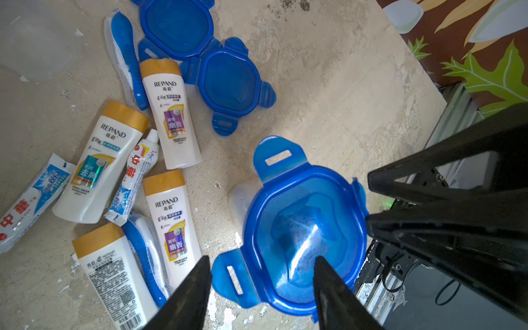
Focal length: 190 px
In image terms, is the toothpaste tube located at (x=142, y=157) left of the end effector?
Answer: Yes.
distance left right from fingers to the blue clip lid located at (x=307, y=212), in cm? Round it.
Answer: 3 cm to the right.
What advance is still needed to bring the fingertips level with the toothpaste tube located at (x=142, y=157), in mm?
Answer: 127 mm.
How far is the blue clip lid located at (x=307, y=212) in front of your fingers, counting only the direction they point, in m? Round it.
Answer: 0.03 m.
